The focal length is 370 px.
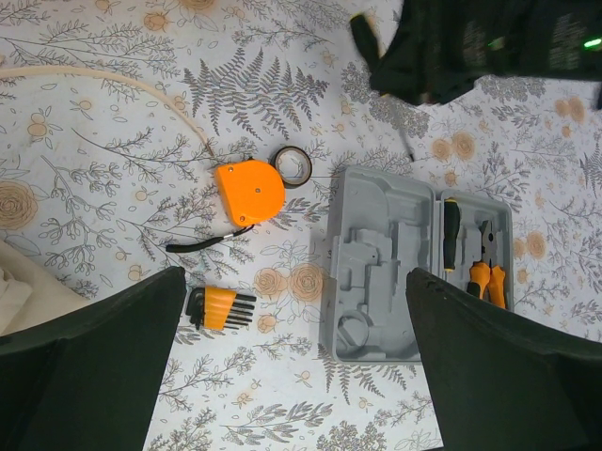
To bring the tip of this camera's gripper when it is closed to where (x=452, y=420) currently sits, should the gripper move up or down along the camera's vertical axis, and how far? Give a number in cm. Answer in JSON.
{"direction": "down", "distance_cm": 3.7}

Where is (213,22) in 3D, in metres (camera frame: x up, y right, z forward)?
(0.210, -0.091, 0.365)

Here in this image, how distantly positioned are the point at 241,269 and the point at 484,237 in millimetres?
301

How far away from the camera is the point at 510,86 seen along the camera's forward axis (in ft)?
1.764

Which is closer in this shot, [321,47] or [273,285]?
[273,285]

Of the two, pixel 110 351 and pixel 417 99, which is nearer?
pixel 110 351

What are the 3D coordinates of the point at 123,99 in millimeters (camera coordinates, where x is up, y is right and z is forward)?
(117, -159, 322)

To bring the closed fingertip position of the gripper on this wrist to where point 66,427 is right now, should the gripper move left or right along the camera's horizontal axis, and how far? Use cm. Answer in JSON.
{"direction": "left", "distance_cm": 4.6}

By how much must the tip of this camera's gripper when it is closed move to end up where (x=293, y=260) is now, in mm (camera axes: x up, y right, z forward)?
(-12, -5, 218)

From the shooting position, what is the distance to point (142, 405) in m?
0.111

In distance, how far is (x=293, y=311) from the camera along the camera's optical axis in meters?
0.360

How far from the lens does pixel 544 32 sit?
21.6 cm

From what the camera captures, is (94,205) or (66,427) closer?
(66,427)

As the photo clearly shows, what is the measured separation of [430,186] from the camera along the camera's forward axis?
1.379 feet

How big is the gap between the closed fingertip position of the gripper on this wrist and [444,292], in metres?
0.059

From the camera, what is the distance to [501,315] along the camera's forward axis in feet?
0.313

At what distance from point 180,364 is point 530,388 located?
298mm

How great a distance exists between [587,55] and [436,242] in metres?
0.238

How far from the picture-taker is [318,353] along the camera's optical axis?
0.365 meters

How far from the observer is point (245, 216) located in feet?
1.094

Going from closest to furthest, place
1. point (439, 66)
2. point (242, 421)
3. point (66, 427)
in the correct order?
point (66, 427) → point (439, 66) → point (242, 421)

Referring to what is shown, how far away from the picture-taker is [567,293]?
53.1 centimetres

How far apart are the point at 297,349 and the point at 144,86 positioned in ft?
0.937

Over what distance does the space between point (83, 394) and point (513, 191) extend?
0.559 meters

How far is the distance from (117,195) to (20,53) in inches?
5.38

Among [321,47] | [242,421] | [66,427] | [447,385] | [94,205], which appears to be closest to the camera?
[66,427]

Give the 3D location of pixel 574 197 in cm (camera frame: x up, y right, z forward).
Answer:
(5.1, 42.5, 56.7)
